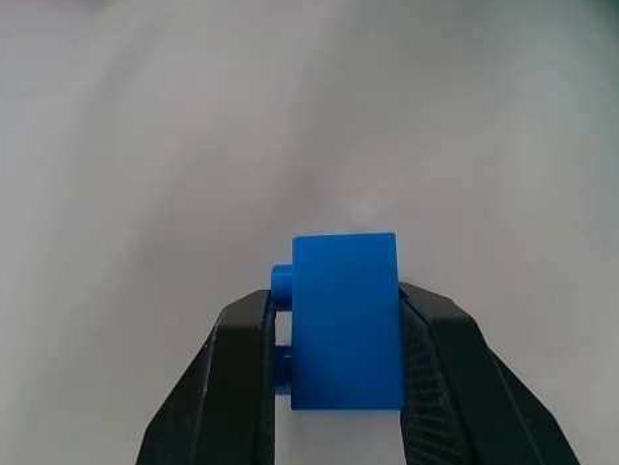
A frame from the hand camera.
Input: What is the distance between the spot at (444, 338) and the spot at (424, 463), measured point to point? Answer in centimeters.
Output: 1.9
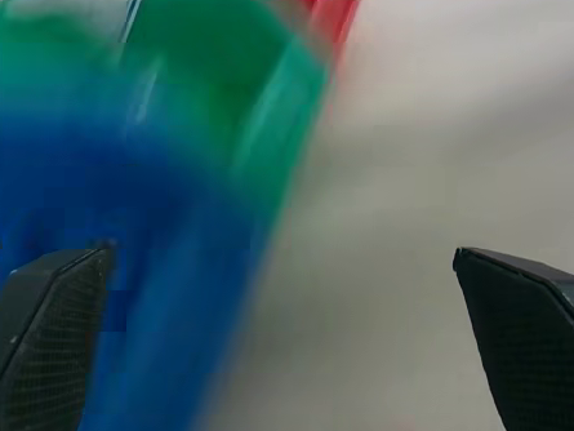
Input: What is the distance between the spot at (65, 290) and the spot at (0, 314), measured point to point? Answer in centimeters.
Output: 1.0
